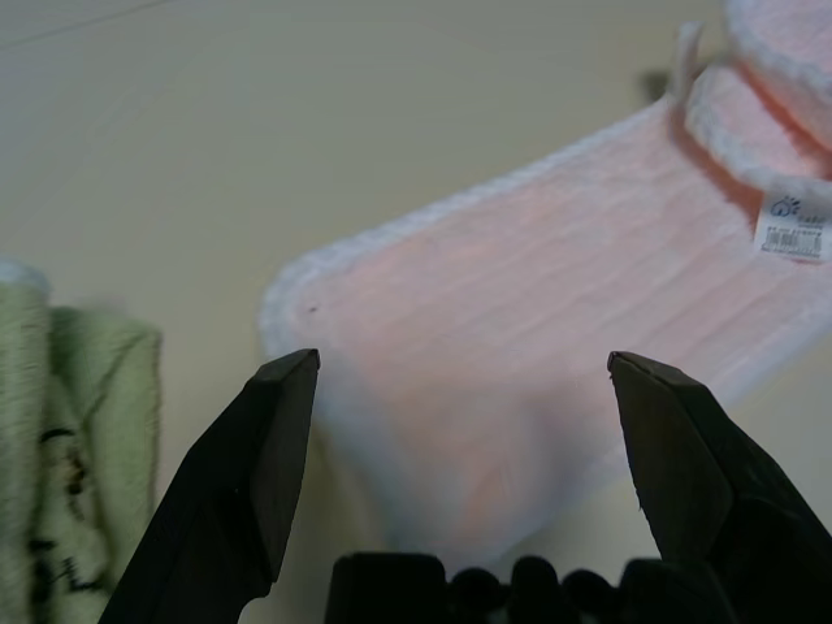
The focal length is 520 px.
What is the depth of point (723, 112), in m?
0.206
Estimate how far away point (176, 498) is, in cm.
7.2
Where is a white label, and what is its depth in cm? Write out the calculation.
Pixel: (789, 233)
Edges: (791, 257), (802, 200)
Size in pixels = √((802 − 791)² + (257 − 200)²) = 58 px
Real size ≈ 2.3 cm
Distance = focal length × real size ÷ size in pixels = 520 × 2.3 ÷ 58 = 20.6 cm
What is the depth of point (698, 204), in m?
0.218
